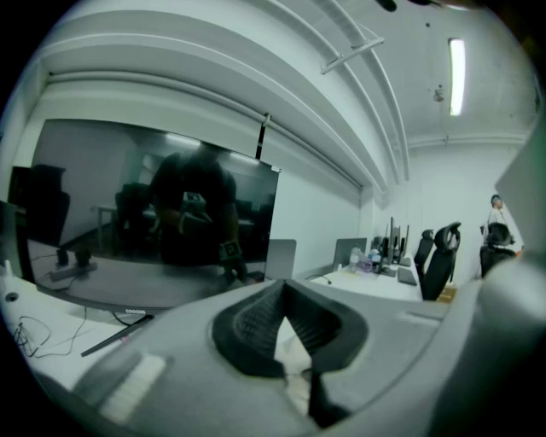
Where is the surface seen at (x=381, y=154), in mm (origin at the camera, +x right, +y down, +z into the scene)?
(1507, -863, 1378)

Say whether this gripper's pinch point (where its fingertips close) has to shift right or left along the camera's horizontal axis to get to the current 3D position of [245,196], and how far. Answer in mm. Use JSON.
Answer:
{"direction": "left", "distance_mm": 65}

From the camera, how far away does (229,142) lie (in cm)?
53.8

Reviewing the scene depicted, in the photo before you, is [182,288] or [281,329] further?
[281,329]

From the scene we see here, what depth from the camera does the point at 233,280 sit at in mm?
247

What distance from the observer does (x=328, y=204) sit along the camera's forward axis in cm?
98.7

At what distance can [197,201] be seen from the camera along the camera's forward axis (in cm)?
19.8

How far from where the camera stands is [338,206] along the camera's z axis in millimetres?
1083

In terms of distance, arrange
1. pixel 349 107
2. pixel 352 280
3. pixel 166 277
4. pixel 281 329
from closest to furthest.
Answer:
pixel 166 277, pixel 281 329, pixel 352 280, pixel 349 107

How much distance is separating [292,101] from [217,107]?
36.9cm

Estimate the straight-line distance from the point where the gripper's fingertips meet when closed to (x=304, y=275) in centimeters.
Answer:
85.4

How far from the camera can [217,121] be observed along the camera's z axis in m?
0.490

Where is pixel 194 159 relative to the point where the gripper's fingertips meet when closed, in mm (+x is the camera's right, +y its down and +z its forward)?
(-143, -150, 76)

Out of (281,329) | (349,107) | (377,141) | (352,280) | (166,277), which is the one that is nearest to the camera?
(166,277)

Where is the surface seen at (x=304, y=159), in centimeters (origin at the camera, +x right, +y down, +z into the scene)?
(21.4, -39.6, 82.8)

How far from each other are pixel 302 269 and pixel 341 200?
0.738 m

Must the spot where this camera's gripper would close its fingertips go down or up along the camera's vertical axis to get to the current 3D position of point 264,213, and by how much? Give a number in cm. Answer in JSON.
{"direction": "up", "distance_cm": 5.9}

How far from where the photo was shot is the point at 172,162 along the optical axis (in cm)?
16.7

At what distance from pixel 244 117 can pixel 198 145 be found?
549 millimetres

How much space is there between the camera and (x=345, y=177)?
117.1 centimetres

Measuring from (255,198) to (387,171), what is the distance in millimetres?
2418

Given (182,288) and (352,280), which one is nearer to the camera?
(182,288)

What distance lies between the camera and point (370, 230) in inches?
49.06

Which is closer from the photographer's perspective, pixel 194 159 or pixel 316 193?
pixel 194 159

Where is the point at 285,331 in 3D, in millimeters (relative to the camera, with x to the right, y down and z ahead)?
(32, 323, 287)

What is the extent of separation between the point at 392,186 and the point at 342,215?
1356 mm

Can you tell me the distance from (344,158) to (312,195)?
445mm
